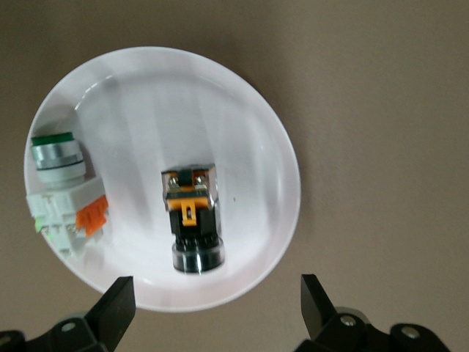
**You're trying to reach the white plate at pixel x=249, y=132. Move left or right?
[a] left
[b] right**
b

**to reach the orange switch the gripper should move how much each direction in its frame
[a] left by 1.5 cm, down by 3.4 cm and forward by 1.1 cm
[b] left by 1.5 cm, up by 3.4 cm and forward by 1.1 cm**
b

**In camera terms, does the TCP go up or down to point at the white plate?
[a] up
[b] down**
a

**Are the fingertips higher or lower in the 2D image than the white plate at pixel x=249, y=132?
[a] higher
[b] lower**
b

